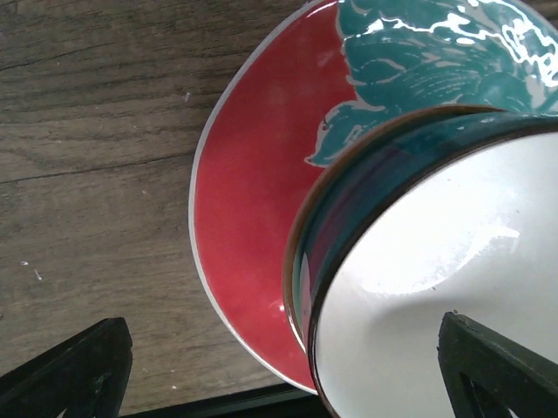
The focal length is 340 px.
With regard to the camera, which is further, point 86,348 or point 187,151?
point 187,151

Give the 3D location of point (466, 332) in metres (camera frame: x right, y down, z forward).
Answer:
(0.044, 0.029, 0.080)

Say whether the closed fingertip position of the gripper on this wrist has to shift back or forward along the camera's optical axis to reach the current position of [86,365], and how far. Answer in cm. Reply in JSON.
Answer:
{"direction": "back", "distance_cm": 2.1}

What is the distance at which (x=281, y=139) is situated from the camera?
0.164 meters

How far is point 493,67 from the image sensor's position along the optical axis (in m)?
0.166

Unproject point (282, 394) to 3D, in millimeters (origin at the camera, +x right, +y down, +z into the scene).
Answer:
(0, 142, 263)

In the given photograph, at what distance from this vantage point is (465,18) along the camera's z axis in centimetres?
15.5

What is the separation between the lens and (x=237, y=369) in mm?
253

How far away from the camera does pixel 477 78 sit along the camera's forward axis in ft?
0.555

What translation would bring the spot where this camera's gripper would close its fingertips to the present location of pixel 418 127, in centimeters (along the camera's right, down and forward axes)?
(3.8, -5.9, 0.2)

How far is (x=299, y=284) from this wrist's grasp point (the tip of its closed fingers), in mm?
17

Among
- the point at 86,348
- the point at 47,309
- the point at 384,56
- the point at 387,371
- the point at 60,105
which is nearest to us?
the point at 86,348

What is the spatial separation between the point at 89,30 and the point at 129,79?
0.030 meters

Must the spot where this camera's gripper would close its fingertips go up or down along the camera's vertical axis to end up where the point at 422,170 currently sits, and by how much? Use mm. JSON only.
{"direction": "up", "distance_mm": 44}

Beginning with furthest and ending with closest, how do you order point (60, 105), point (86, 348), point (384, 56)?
1. point (60, 105)
2. point (384, 56)
3. point (86, 348)

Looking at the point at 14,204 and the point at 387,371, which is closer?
the point at 387,371

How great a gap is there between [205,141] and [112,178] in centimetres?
8.7

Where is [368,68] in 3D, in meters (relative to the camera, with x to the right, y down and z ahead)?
(0.041, -0.069, 0.163)

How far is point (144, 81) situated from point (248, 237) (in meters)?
0.106

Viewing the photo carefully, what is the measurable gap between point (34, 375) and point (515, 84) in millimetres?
215

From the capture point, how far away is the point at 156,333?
23.7cm

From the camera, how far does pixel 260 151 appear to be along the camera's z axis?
16.1cm

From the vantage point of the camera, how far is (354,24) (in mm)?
151

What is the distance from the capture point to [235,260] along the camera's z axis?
0.555ft

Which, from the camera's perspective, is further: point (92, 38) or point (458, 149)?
point (92, 38)

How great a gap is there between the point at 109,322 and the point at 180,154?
133mm
